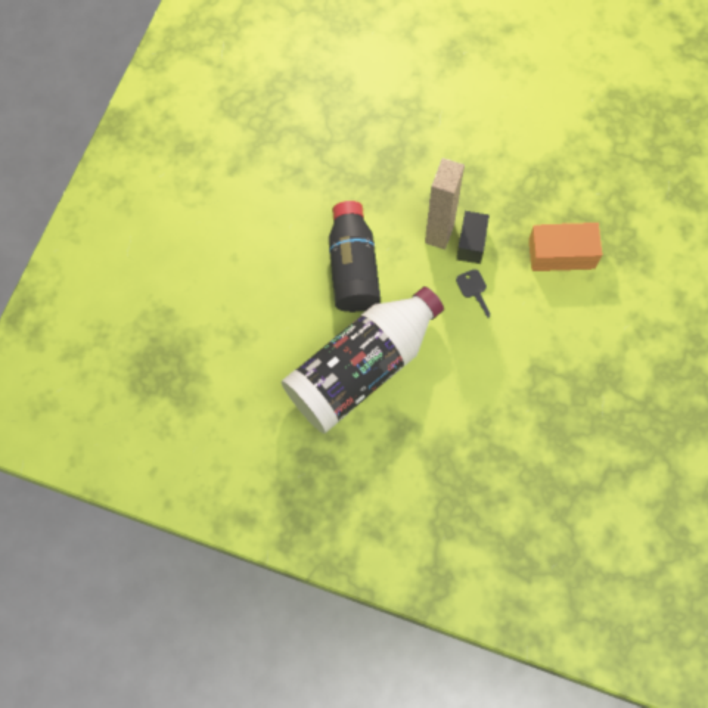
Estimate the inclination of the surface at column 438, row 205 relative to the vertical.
0 degrees
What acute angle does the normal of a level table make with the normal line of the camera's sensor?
19 degrees
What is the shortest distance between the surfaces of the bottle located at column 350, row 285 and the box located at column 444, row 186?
5 cm
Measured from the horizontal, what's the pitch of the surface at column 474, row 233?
0 degrees
